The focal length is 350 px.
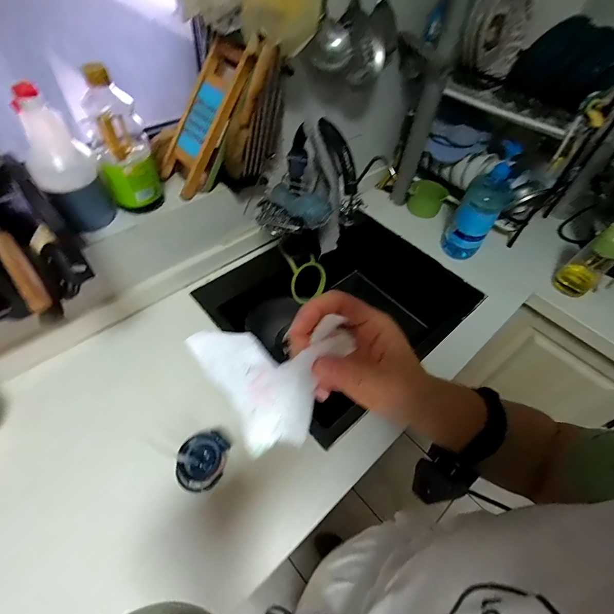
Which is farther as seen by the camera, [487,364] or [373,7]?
[487,364]

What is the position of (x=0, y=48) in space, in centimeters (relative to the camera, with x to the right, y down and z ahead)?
(-45.5, -38.4, 51.3)

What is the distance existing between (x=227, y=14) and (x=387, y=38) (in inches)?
14.79

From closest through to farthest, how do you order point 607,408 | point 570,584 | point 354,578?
point 570,584 < point 354,578 < point 607,408

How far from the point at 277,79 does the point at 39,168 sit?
0.397 m

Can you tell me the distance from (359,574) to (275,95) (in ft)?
2.324

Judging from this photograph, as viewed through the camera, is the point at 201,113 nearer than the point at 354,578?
No

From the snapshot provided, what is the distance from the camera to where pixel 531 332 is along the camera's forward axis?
2.973 feet

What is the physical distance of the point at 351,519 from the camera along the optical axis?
1.093 meters

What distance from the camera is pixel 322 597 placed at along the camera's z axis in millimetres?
365

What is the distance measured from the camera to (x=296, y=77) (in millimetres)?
636

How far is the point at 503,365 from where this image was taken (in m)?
1.043

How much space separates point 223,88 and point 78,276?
1.318ft

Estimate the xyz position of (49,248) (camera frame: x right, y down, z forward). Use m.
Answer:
(-0.346, -0.078, 0.463)

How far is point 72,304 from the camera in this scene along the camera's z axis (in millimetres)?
625

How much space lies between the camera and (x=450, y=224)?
86.8 cm

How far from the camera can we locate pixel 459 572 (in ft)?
0.825

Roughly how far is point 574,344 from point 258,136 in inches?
34.24

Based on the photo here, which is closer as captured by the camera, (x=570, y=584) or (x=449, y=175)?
(x=570, y=584)

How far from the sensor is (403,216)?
3.372ft

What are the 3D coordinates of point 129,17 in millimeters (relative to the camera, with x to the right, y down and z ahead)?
(-304, -497, 591)

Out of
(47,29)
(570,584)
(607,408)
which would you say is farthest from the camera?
(607,408)

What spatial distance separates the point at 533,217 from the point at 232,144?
90.4 centimetres
